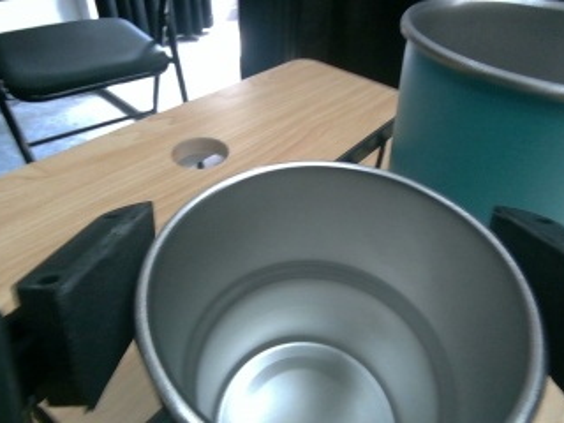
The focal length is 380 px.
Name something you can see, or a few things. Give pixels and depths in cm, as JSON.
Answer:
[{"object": "teal cup", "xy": [517, 124], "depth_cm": 9.2}, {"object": "steel cup", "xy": [332, 298], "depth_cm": 10.6}]

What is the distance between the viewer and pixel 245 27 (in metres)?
1.336

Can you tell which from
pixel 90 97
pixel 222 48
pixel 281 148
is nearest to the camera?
pixel 281 148

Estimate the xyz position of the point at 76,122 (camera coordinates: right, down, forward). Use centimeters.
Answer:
(-80.1, -34.7, 149.0)

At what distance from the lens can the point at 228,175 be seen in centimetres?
31.6

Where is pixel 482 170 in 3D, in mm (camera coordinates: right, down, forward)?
(55, -11, 105)

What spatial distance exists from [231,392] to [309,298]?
3.2 cm

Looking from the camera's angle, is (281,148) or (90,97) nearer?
(281,148)

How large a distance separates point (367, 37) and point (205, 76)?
851 mm

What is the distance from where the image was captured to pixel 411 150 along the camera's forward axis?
120 mm

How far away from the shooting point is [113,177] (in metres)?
0.308

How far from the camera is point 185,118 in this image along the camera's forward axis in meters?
0.382

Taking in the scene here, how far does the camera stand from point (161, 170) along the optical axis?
12.50 inches

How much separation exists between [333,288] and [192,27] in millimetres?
2409

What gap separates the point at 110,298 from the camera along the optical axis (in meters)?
0.071

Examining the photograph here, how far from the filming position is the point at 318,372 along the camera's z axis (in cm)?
10.7

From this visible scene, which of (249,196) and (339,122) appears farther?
(339,122)
